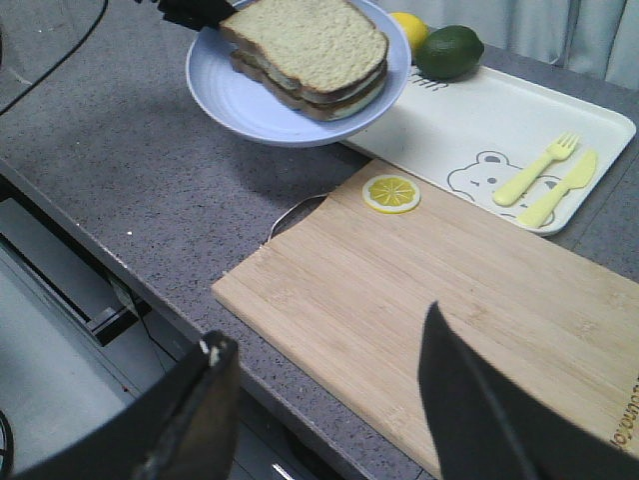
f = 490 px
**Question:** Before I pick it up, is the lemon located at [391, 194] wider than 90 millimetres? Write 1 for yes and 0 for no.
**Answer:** 0

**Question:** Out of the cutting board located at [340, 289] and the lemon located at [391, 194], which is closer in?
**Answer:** The cutting board

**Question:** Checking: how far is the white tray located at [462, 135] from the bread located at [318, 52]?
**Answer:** 22.1 centimetres

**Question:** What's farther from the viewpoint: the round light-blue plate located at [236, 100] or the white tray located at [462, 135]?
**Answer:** The white tray

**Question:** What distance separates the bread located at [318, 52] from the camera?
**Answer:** 47.2 centimetres

